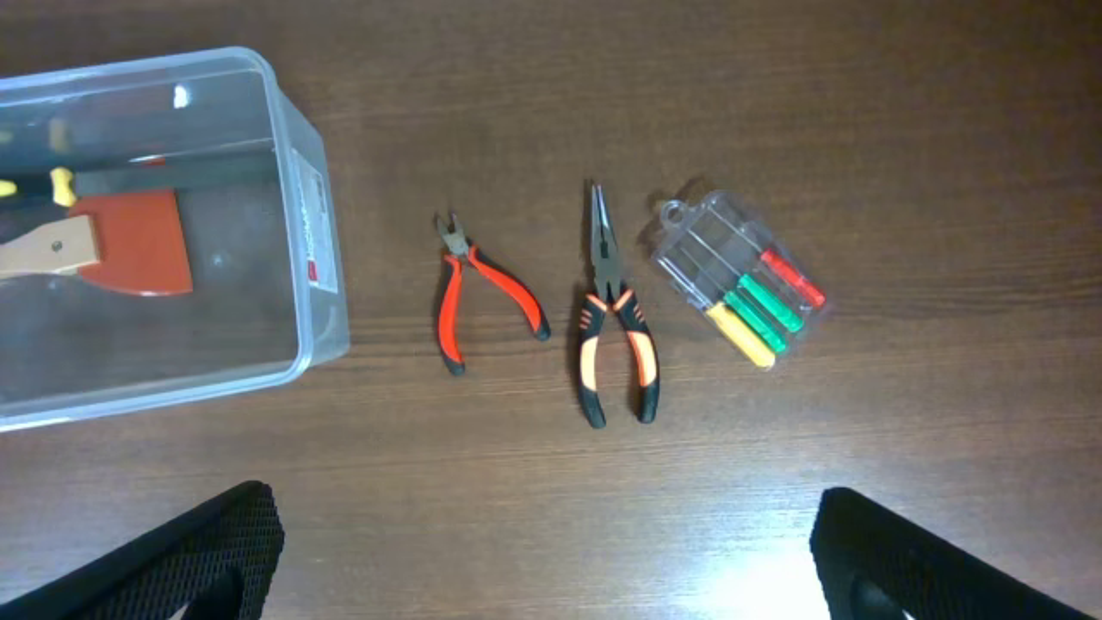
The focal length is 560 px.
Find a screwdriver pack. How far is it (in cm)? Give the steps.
Pixel: (744, 283)
Edge pixels: (666, 202), (801, 337)
Span in the image = sqrt((801 - 666)^2 + (337 - 202)^2) = 191 px
True span ≈ 13.5 cm
Distance from the camera = focal length * true span / span in the image = 560 * 13.5 / 191 = 39.6 cm
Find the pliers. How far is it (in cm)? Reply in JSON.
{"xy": [465, 252], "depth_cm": 39.2}
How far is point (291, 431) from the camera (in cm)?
39.4
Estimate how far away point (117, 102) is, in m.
0.33
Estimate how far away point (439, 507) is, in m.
0.39
